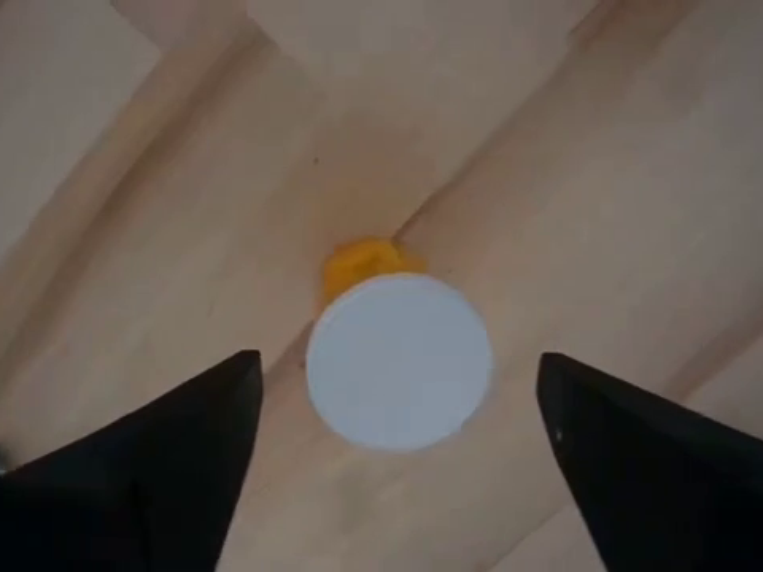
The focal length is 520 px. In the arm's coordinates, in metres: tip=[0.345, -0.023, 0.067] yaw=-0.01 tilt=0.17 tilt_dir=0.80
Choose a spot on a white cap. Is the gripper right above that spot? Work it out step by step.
White cap: at (399, 355)
Where the gripper would land: (400, 361)
Gap right in the picture ≈ 0.000 m
Gap up in the picture ≈ 0.002 m
Picture right, in the arm's axes = (cos(yaw), sin(yaw)) = (cos(-0.01), sin(-0.01)) = (1.000, -0.010)
Picture up, in the arm's axes = (-sin(yaw), cos(yaw)) = (0.010, 1.000)
Move = gap right · picture right + gap up · picture up = 0.000 · (1.000, -0.010) + 0.002 · (0.010, 1.000) = (0.000, 0.002) m
Goal = tip + move = (0.345, -0.023) + (0.000, 0.002) = (0.345, -0.021) m
Length of the move = √(0.000² + 0.002²) = 0.002 m
Lined up (within 0.02 m)? 0.002 < 0.02, so yes
